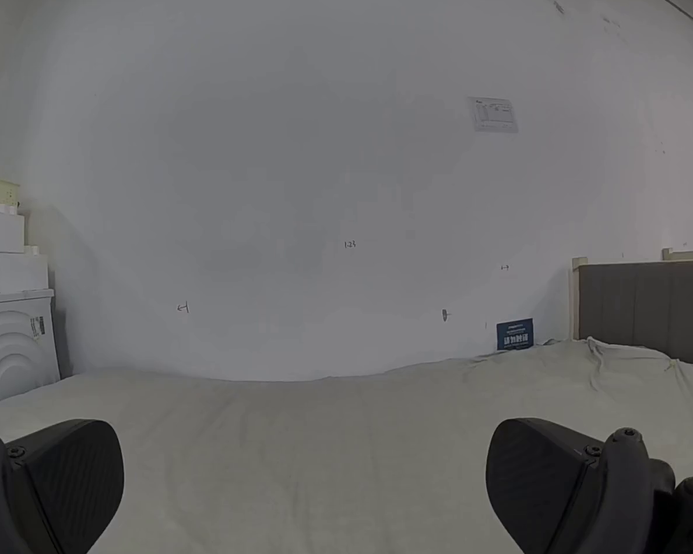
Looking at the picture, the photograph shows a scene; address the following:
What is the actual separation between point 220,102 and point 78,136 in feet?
2.427

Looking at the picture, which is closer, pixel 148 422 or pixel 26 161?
pixel 148 422

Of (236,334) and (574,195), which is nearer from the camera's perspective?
(236,334)

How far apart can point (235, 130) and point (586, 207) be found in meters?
1.565

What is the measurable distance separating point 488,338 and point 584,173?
90.3 centimetres

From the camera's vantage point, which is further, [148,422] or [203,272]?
[203,272]

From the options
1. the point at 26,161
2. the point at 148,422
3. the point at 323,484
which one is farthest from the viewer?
the point at 26,161

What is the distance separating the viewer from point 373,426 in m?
0.712

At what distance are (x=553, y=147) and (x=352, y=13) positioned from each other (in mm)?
1085

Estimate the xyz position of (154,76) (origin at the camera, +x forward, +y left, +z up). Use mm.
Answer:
(1117, 837, 902)

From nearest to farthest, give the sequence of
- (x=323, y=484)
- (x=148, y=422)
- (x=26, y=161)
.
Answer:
(x=323, y=484) < (x=148, y=422) < (x=26, y=161)

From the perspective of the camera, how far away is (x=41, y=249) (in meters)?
1.098

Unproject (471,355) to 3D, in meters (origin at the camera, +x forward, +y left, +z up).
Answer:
(1.219, -0.489, -0.306)

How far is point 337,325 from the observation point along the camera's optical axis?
118.4cm

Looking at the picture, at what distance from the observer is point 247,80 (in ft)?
3.769

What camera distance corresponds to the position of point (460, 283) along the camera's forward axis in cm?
121.7

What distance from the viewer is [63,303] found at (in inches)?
43.76

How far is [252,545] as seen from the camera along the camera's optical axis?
0.336 meters

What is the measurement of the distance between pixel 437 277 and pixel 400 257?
160 millimetres

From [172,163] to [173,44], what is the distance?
627 millimetres

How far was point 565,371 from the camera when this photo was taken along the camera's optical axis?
83.8 cm

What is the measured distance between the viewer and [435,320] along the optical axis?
3.970ft

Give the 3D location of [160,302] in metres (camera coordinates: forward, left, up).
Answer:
(1.142, 0.716, -0.108)
